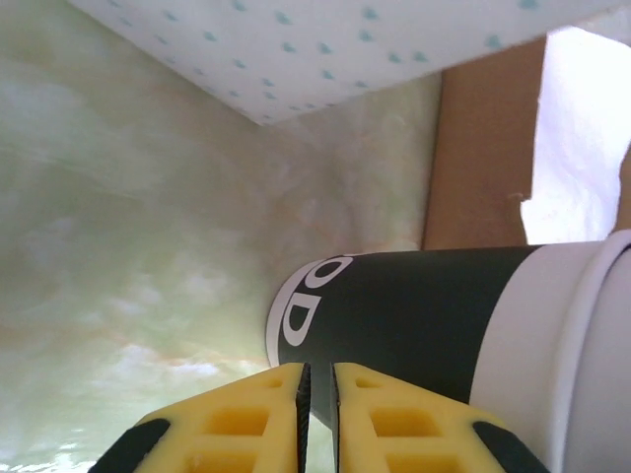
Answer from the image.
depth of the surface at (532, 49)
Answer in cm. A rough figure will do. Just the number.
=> 18
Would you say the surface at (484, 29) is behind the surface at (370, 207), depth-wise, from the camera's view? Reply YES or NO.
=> NO
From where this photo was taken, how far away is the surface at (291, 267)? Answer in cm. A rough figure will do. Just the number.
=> 16
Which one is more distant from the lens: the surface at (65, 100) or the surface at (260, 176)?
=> surface at (260, 176)
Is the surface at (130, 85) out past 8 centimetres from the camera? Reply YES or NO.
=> YES
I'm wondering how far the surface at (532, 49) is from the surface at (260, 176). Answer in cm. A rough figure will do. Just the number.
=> 14
